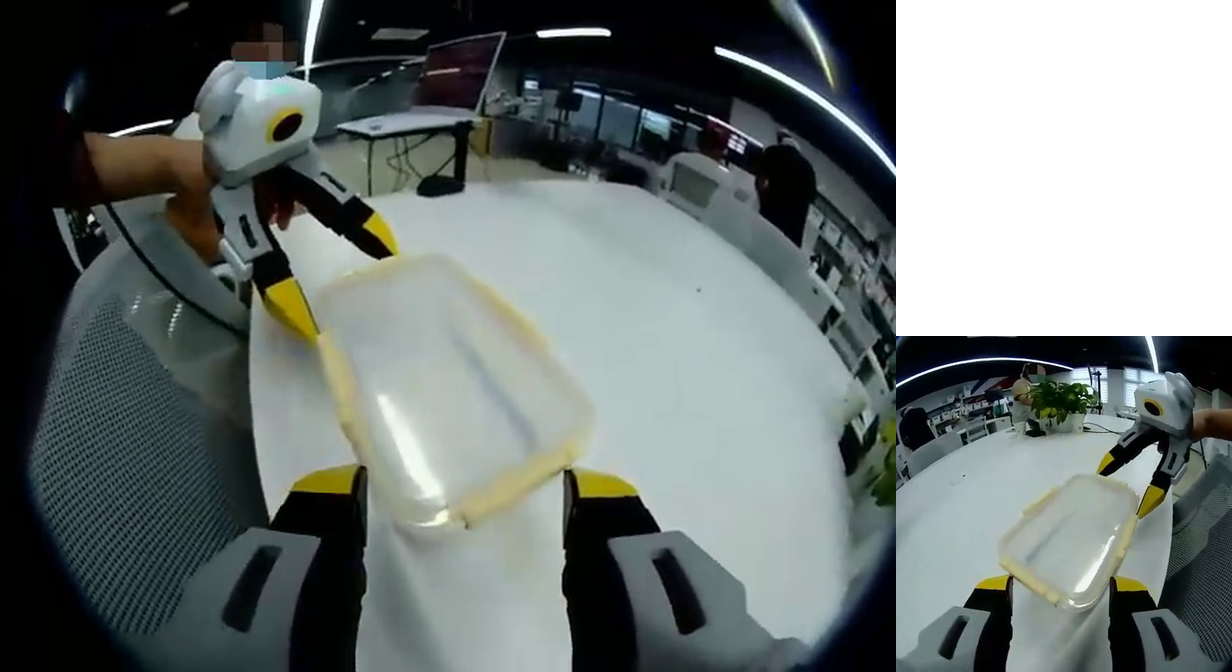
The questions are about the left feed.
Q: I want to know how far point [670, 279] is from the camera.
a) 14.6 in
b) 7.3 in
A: a) 14.6 in
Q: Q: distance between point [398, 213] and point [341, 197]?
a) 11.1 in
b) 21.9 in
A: a) 11.1 in
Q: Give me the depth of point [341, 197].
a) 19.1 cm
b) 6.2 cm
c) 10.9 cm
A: a) 19.1 cm
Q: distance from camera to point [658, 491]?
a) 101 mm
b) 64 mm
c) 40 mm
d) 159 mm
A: d) 159 mm
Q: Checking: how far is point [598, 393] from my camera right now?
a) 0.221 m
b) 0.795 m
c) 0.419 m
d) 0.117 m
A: a) 0.221 m
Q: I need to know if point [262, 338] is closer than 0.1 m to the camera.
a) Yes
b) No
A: b) No
